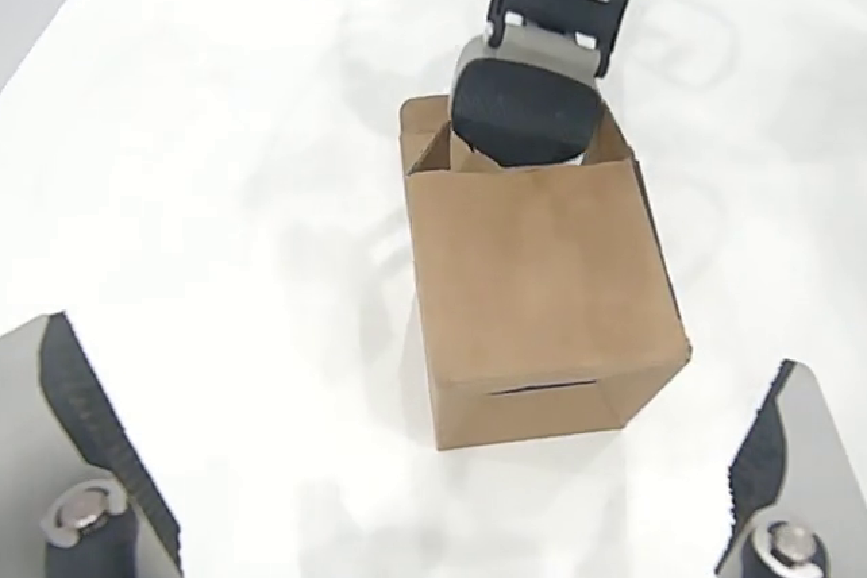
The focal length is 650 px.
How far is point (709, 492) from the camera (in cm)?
26.5
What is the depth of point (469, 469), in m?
0.265
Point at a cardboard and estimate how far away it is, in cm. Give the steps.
Pixel: (544, 293)
Endpoints: (414, 276), (660, 246)
Size in the image = sqrt((660 - 414)^2 + (276 - 246)^2) = 248 px
Physical size: about 8.3 cm
Depth = focal length * physical size / size in the image = 650 * 8.3 / 248 = 21.8 cm
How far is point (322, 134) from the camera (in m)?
0.332
